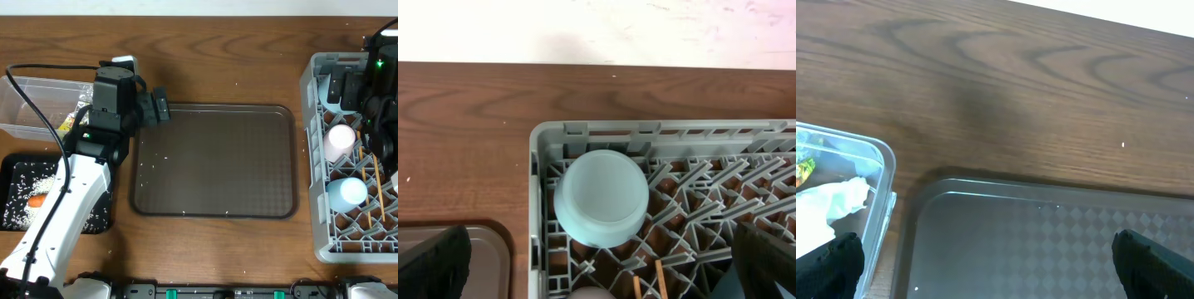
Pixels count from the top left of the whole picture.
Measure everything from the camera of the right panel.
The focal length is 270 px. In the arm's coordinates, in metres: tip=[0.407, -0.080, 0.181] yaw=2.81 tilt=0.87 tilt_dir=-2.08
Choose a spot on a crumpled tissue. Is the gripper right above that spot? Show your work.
Crumpled tissue: pixel (801, 221)
Where the gripper would land: (943, 256)
Error right in the image ≈ -0.125 m
Error up in the image ≈ 0.025 m
Image right, in the arm's axes = (cos(yaw), sin(yaw)) = (cos(2.81), sin(2.81)) = (-0.946, 0.326)
Image up, in the arm's axes = (-sin(yaw), cos(yaw)) = (-0.326, -0.946)
Move = error right × image right + error up × image up = -0.125 × (-0.946, 0.326) + 0.025 × (-0.326, -0.946) = (0.110, -0.064) m
Target = tip + move = (0.407, -0.080) + (0.110, -0.064) = (0.517, -0.144) m
Distance to move = √(0.110² + (-0.064)²) = 0.127 m
Lined up (within 0.02 m)? 0.127 ≥ 0.02, so no
